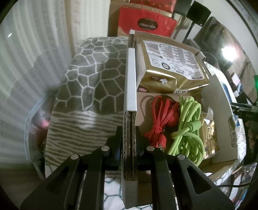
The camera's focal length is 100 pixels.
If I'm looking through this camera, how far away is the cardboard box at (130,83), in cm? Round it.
Somewhere near 9 centimeters.

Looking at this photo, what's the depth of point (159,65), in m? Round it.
I'd say 0.13 meters.

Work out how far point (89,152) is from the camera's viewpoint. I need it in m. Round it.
The camera is 0.11 meters from point (89,152).

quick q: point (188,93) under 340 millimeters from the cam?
Yes.

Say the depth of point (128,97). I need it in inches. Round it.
Roughly 3 inches from the viewpoint.

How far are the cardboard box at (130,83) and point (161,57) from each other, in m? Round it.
Best guess: 0.09 meters.

